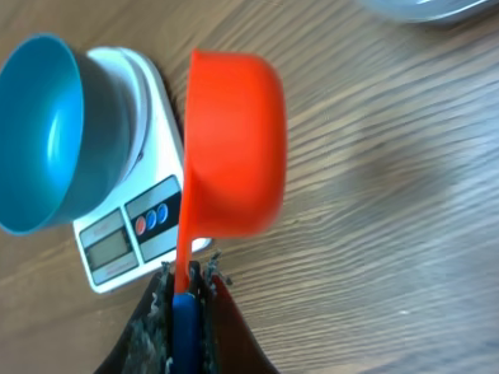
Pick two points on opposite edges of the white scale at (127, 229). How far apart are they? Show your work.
Real span ~ 21.1 cm
Edges: (120, 285), (141, 55)
Apparent span = sqrt((141 - 120)**2 + (285 - 55)**2) = 231 px
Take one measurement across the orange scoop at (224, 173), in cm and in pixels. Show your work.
Real span ~ 2.4 cm
Edges: (184, 171), (283, 178)
Apparent span = sqrt((283 - 184)**2 + (178 - 171)**2) = 99 px
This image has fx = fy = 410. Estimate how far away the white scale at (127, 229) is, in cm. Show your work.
Depth = focal length * real span / apparent span = 410 * 21.1 / 231 = 37.5 cm
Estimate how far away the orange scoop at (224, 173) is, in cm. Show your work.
Depth = focal length * real span / apparent span = 410 * 2.4 / 99 = 9.9 cm
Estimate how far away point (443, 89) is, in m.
0.243
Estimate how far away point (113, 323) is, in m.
0.394
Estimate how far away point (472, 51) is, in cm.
23.6
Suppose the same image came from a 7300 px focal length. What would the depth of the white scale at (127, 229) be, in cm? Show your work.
Depth = focal length * real span / apparent span = 7300 * 21.1 / 231 = 666.8 cm
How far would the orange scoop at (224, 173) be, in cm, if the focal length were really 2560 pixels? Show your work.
Depth = focal length * real span / apparent span = 2560 * 2.4 / 99 = 62.1 cm
